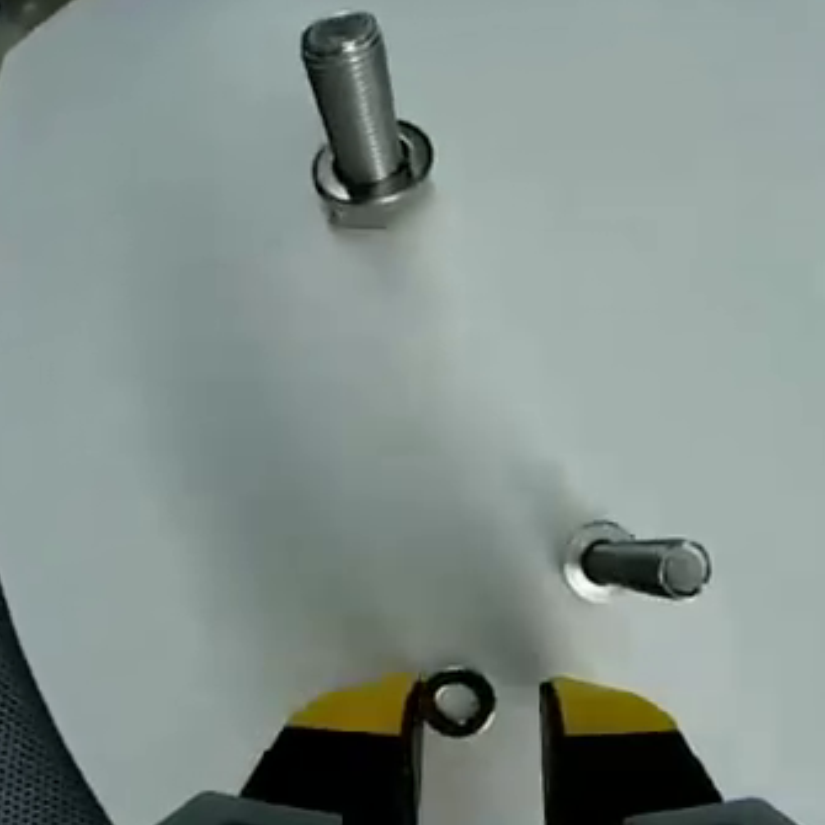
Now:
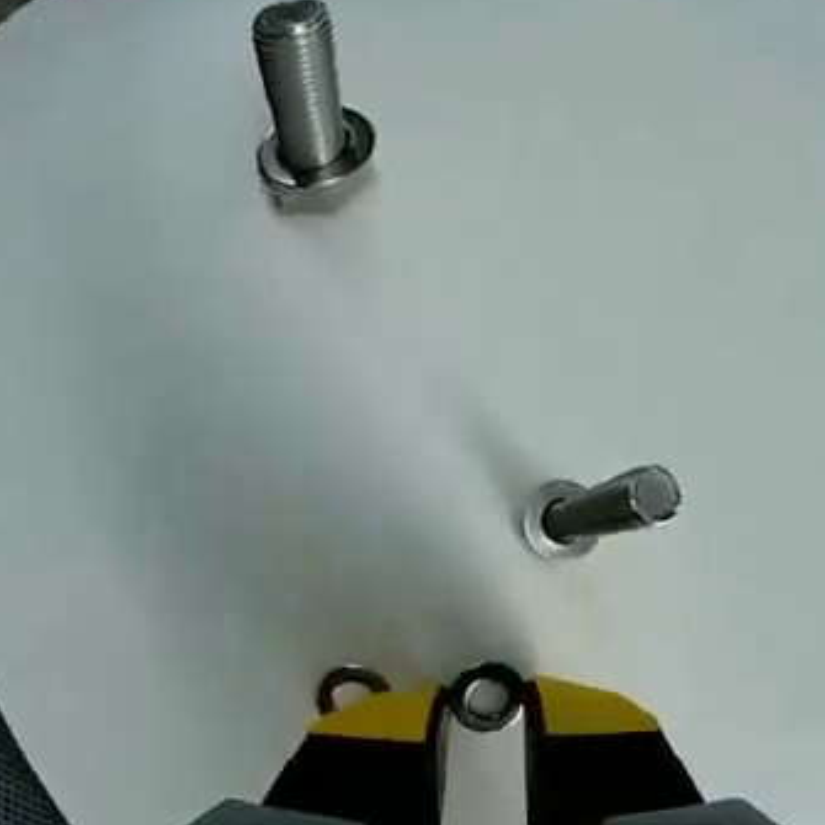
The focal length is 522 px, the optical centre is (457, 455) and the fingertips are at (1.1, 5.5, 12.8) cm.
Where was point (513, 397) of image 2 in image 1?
[561, 436]
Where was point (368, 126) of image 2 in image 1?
[426, 142]
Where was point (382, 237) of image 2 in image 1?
[438, 259]
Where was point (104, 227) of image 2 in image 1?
[157, 228]
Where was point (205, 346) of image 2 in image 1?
[257, 358]
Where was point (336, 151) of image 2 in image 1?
[392, 167]
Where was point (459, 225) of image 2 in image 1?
[516, 251]
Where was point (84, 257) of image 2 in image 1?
[137, 257]
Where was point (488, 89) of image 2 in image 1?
[550, 105]
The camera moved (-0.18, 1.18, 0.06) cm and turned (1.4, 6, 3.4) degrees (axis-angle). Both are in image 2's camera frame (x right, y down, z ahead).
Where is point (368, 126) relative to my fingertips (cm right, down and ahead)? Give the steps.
Same point in image 1: (426, 142)
Lens distortion: too large to triangulate
Depth by eye ≈ 13.8 cm
Right of the camera ≈ -2.8 cm
Down from the camera ≈ -10.3 cm
From the fingertips = (right, down, depth) − fingertips = (-2.8, -10.3, 13.8) − (1.1, 5.5, 12.8) = (-3.9, -15.8, 1.0) cm
Between the fingers? no
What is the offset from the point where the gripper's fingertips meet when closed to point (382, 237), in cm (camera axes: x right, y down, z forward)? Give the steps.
Same point in image 1: (438, 259)
Lens distortion: too large to triangulate
Depth by eye ≈ 14.8 cm
Right of the camera ≈ -2.3 cm
Down from the camera ≈ -6.6 cm
From the fingertips = (right, down, depth) − fingertips = (-2.3, -6.6, 14.8) − (1.1, 5.5, 12.8) = (-3.4, -12.1, 2.0) cm
Between the fingers? no
